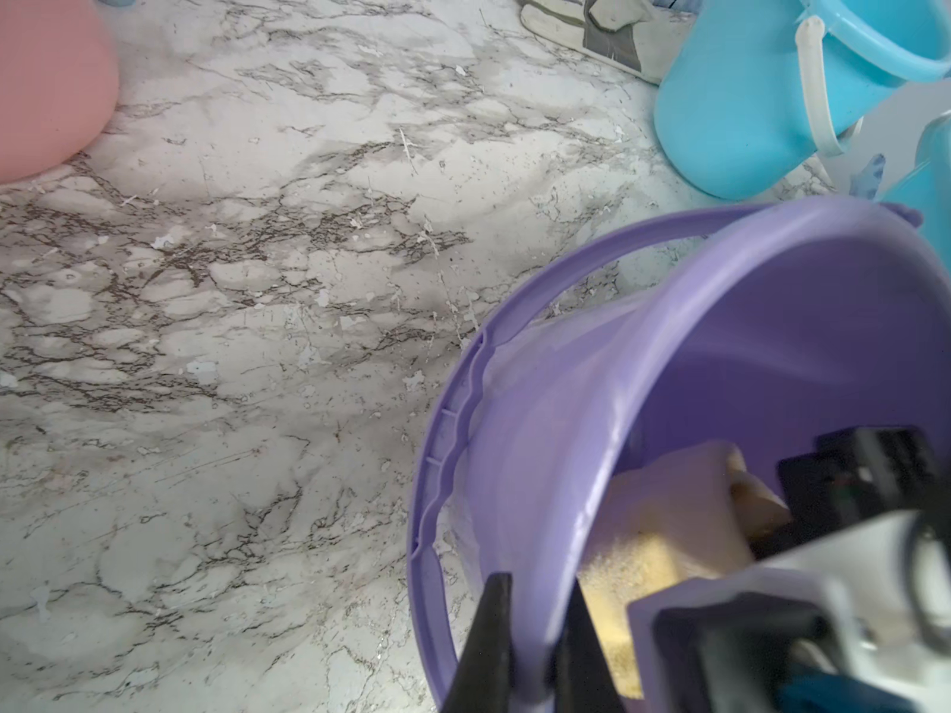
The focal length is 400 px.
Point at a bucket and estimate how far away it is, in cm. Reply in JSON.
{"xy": [609, 384], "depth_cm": 7.8}
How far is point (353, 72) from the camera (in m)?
0.349
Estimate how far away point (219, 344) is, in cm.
24.9
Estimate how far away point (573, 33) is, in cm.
46.2
